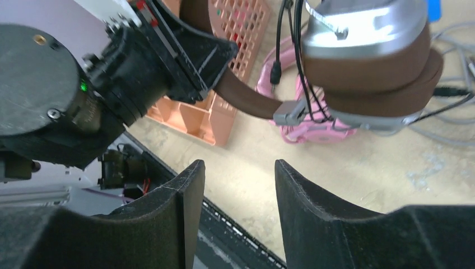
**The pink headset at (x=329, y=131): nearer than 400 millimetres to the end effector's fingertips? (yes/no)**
yes

